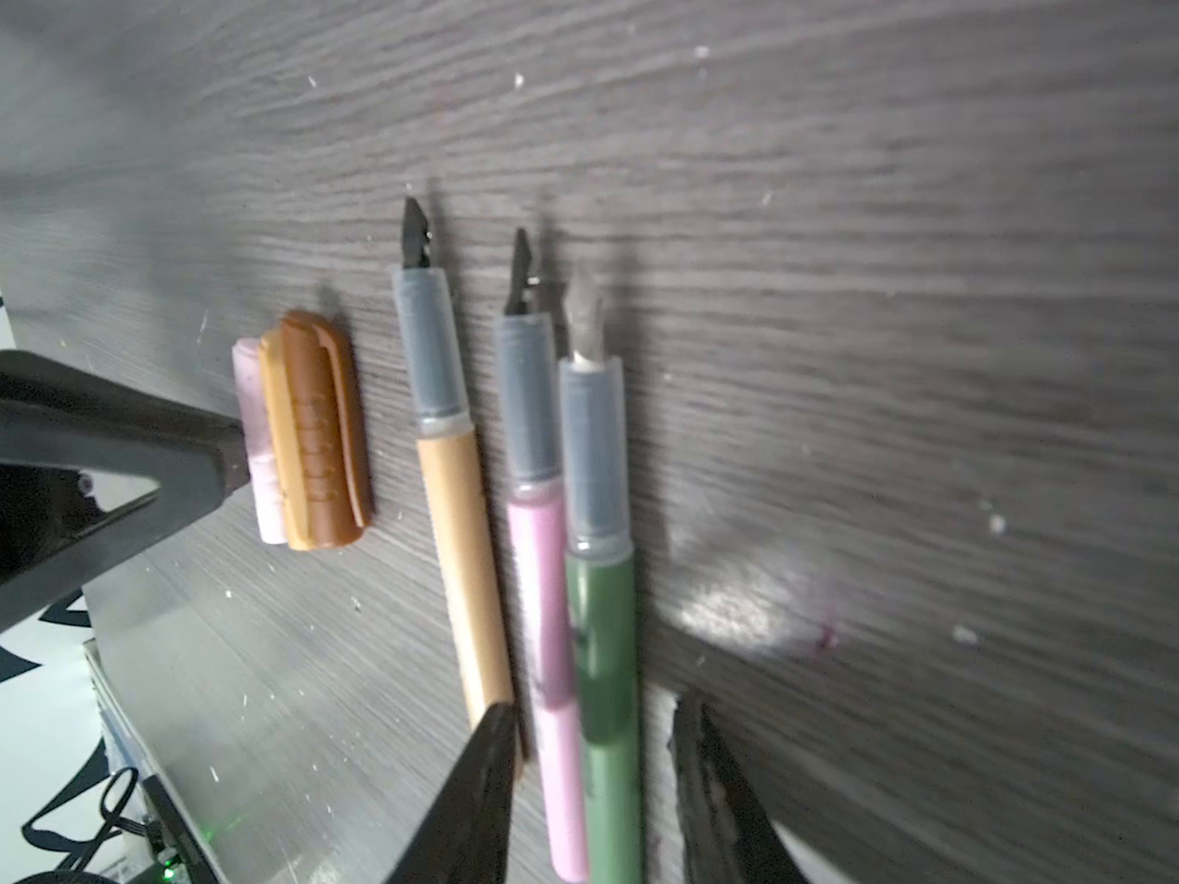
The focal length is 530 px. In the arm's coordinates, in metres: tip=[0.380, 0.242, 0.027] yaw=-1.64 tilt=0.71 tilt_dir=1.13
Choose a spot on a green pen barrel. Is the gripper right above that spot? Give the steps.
Green pen barrel: at (605, 643)
Where the gripper would land: (598, 725)
Gap right in the picture ≈ 0.002 m
Gap up in the picture ≈ 0.015 m
Picture right, in the arm's axes = (cos(yaw), sin(yaw)) = (cos(-1.64), sin(-1.64)) = (-0.069, -0.998)
Picture up, in the arm's axes = (-sin(yaw), cos(yaw)) = (0.998, -0.069)
Move = gap right * picture right + gap up * picture up = 0.002 * (-0.069, -0.998) + 0.015 * (0.998, -0.069) = (0.015, -0.003) m
Target = tip + move = (0.380, 0.242) + (0.015, -0.003) = (0.395, 0.239) m
Length of the move = sqrt(0.015^2 + (-0.003)^2) = 0.015 m
Lined up (within 0.02 m)? 0.015 < 0.02, so yes
